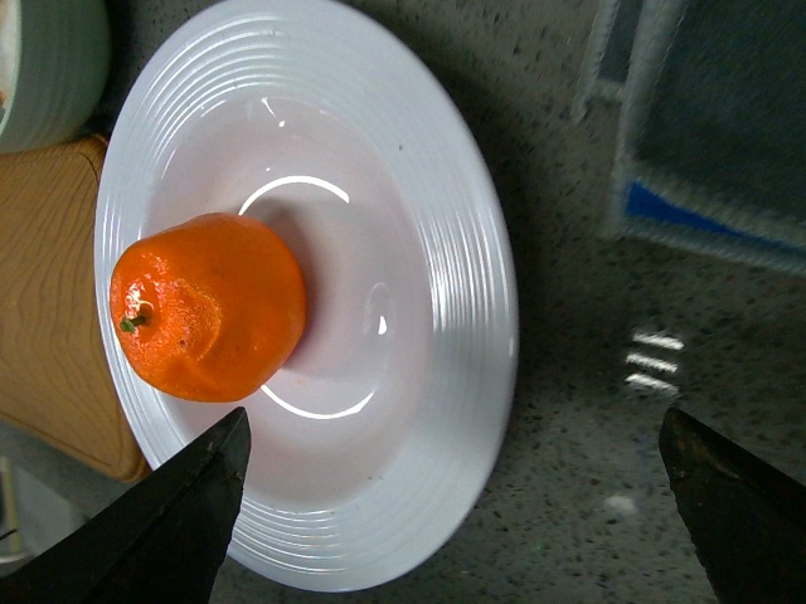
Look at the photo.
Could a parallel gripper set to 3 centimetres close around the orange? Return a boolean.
False
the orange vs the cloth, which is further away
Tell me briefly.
The more distant is the orange.
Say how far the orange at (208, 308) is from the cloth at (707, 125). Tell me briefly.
My estimate is 15.4 centimetres.
